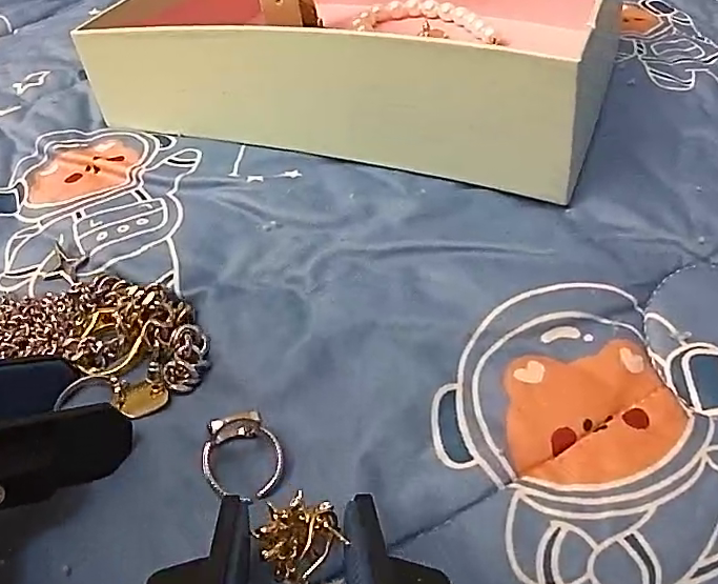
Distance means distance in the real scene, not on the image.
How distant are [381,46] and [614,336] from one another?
105 mm

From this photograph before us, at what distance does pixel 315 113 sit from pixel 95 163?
0.294ft

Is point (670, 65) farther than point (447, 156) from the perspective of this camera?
Yes

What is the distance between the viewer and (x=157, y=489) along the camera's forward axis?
13.5cm

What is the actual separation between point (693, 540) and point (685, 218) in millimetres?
108

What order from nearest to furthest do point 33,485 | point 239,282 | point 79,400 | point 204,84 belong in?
point 33,485 < point 79,400 < point 239,282 < point 204,84

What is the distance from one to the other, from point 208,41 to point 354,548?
0.575 feet

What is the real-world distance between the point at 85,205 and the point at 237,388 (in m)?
0.104

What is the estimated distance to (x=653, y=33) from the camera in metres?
0.285

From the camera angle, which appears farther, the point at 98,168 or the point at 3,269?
the point at 98,168

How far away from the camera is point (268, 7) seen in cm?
25.4

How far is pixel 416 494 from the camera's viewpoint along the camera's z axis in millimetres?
134

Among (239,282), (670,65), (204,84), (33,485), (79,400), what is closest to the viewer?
(33,485)

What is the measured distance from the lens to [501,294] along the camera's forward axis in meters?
0.171

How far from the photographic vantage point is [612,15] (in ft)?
0.749

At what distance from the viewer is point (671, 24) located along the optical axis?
29.2 cm

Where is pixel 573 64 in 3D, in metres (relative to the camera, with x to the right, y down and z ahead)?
(0.058, -0.061, 0.160)

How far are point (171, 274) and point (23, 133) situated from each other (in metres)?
0.143

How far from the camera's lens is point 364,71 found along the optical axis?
0.630 feet

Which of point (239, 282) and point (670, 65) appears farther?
point (670, 65)

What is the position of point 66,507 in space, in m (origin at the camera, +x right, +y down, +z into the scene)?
(-0.066, 0.048, 0.130)

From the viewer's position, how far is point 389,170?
0.212m

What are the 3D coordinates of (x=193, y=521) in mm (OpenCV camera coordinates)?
(-35, 49, 130)
